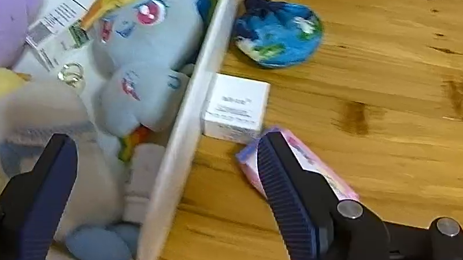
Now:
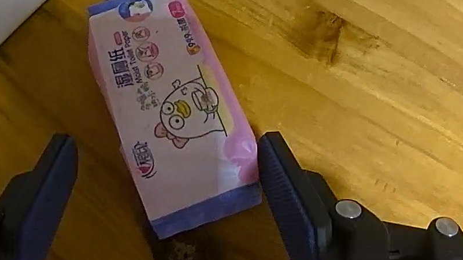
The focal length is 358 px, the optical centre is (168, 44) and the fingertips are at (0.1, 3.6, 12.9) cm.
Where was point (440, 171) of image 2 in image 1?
[438, 165]
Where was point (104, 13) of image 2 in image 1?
[250, 155]
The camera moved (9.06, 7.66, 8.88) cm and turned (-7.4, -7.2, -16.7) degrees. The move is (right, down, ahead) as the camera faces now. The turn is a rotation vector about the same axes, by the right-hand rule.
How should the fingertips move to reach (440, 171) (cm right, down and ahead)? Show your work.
Match in image 1: (438, 165)
Lens distortion: too large to triangulate
Depth ~ 11.1 cm
Right of the camera ~ 11.4 cm
Down from the camera ~ 5.3 cm
Offset = (right, down, depth) - fingertips = (11.4, 5.3, 11.1) - (0.1, 3.6, 12.9) = (11.3, 1.7, -1.8) cm
If I closed now, would that point be between the fingertips? no
